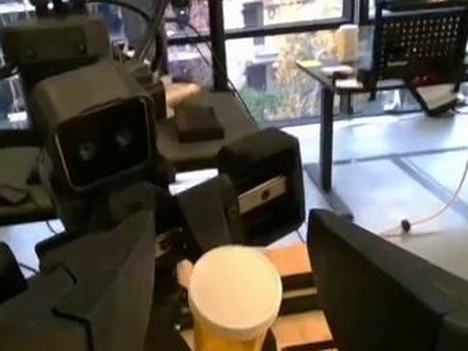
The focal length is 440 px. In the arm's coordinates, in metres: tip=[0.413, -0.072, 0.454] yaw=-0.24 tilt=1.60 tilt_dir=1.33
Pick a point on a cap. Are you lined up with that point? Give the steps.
Cap: at (230, 287)
Where the gripper would land if it went straight down: (242, 319)
Offset right in the image ≈ -0.003 m
Offset up in the image ≈ 0.009 m
Image right, in the arm's axes = (cos(yaw), sin(yaw)) = (cos(-0.24), sin(-0.24)) = (0.971, -0.238)
Image up, in the arm's axes = (-sin(yaw), cos(yaw)) = (0.238, 0.971)
Move = offset right × image right + offset up × image up = -0.003 × (0.971, -0.238) + 0.009 × (0.238, 0.971) = (-0.001, 0.009) m
New position = tip + move = (0.413, -0.072) + (-0.001, 0.009) = (0.412, -0.063) m
Distance to move = √((-0.001)² + 0.009²) = 0.009 m
Lined up (within 0.02 m)? 0.009 < 0.02, so yes
